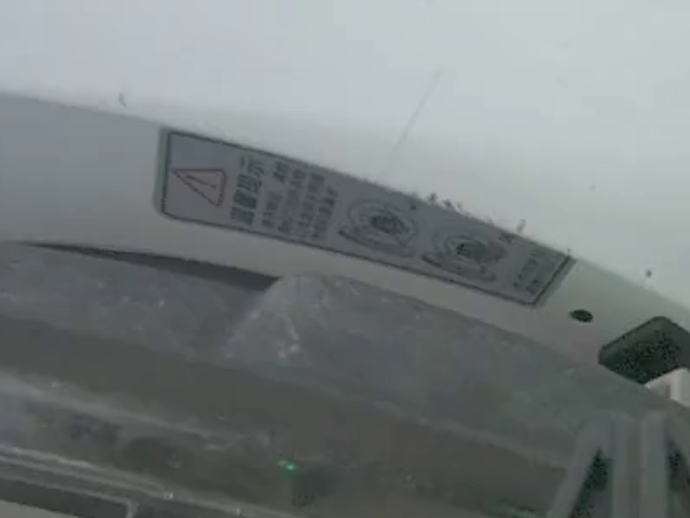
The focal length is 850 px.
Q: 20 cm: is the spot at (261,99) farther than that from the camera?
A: nope
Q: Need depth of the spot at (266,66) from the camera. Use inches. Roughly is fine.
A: roughly 5 in
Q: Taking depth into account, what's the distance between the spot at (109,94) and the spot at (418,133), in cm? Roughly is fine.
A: roughly 4 cm
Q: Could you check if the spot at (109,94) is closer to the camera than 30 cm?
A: yep
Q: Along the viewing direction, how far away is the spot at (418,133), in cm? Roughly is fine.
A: roughly 13 cm
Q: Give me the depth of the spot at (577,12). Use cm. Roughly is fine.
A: roughly 11 cm
